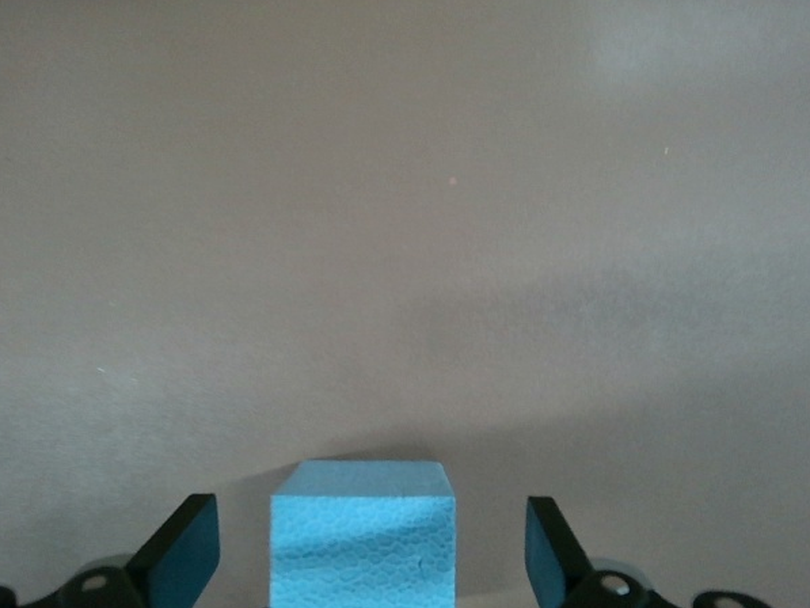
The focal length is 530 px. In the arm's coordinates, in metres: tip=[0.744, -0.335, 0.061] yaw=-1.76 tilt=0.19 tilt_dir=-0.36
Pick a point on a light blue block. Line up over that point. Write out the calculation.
Light blue block: at (361, 550)
Spot straight below the gripper: (371, 524)
Gap right in the image ≈ -0.004 m
Gap up in the image ≈ -0.008 m
Image right, in the arm's axes = (cos(yaw), sin(yaw)) = (cos(-1.76), sin(-1.76)) = (-0.188, -0.982)
Image up, in the arm's axes = (-sin(yaw), cos(yaw)) = (0.982, -0.188)
Move = gap right * image right + gap up * image up = -0.004 * (-0.188, -0.982) + (-0.008) * (0.982, -0.188) = (-0.007, 0.005) m
New position = tip + move = (0.744, -0.335) + (-0.007, 0.005) = (0.737, -0.330) m
Distance to move = sqrt((-0.007)^2 + 0.005^2) = 0.009 m
Already lined up (within 0.02 m)? 0.009 < 0.02, so yes
